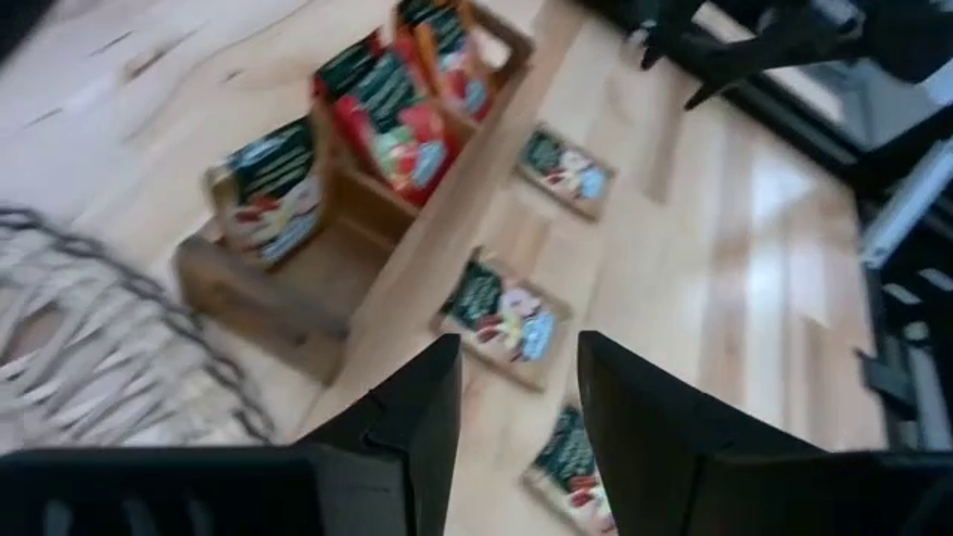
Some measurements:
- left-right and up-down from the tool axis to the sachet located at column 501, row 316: 2 mm to the right, 65 mm down.
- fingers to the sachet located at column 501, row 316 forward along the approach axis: 160 mm.
